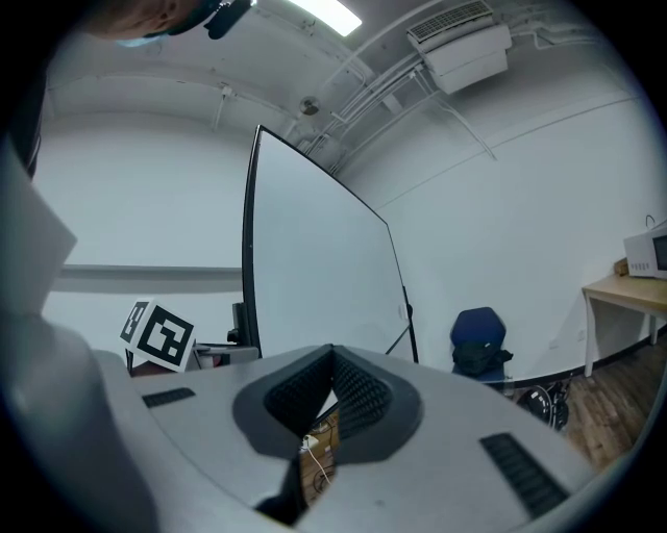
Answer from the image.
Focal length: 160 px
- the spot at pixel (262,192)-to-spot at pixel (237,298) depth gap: 72.1 centimetres
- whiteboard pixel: (313,281)
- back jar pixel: back jar not visible
